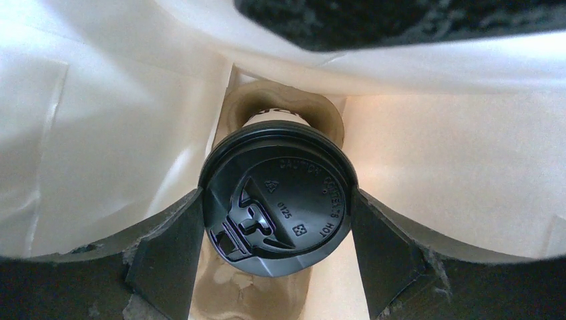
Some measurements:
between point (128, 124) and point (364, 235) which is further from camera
point (128, 124)
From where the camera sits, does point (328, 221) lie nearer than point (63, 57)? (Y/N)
Y
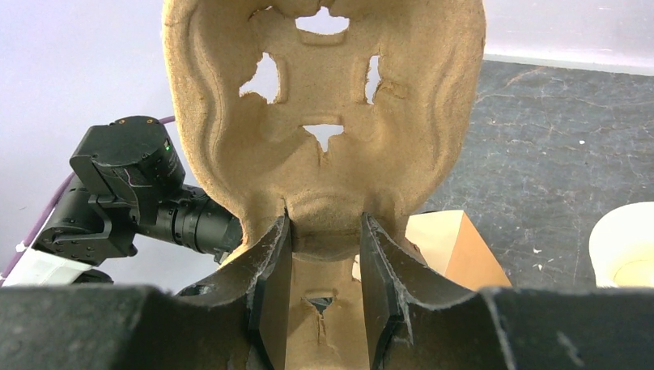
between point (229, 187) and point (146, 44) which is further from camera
point (146, 44)
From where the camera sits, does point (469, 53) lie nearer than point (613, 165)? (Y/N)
Y
